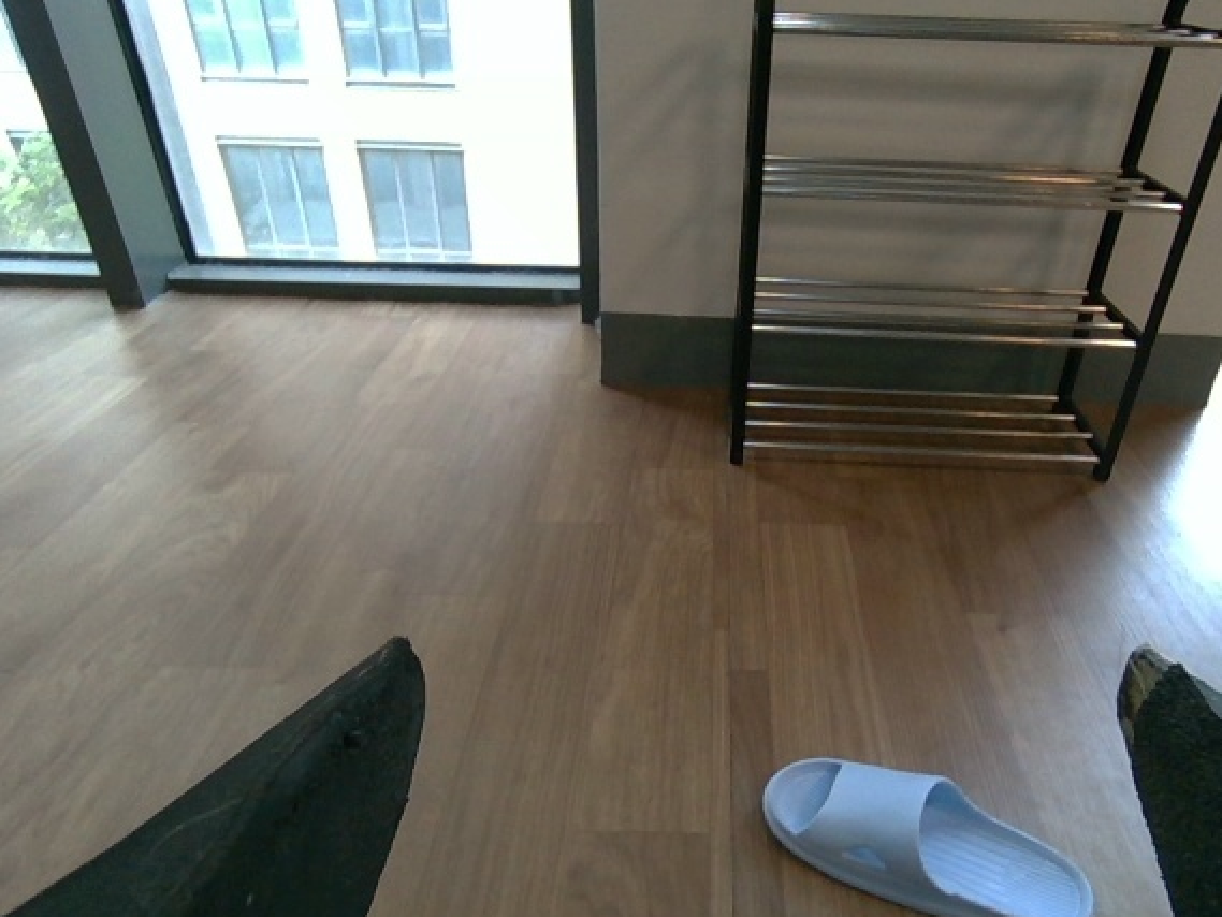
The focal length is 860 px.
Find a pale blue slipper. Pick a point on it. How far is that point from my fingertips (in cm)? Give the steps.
Where the fingertips would meet: at (760, 669), depth ≈ 10.2 cm
Pale blue slipper: at (898, 836), depth ≈ 59.9 cm
Ahead = object depth - fingertip depth = 59.9 - 10.2 = 49.7 cm
Right of the fingertips ≈ 14.1 cm
Down from the fingertips ≈ 22.3 cm
Distance = sqrt(ahead^2 + right^2 + down^2) = sqrt(49.7^2 + 14.1^2 + 22.3^2) = 56.3 cm
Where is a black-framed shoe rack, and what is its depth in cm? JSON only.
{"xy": [804, 417], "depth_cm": 121.3}
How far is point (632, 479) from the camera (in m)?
1.10
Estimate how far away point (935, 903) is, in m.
0.59
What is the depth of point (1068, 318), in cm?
118.8
